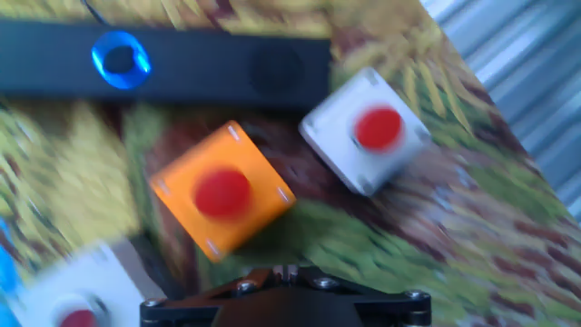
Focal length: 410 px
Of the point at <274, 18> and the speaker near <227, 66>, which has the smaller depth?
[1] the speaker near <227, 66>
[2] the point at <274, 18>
[1] the speaker near <227, 66>
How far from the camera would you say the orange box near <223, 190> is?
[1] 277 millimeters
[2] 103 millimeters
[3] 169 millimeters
[1] 277 millimeters
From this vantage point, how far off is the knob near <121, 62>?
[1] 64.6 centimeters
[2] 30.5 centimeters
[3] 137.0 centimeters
[2] 30.5 centimeters
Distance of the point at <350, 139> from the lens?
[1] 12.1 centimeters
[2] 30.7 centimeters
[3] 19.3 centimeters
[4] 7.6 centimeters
[2] 30.7 centimeters
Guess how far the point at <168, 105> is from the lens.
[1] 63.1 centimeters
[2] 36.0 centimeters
[2] 36.0 centimeters
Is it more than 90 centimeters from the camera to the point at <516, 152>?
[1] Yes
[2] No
[2] No
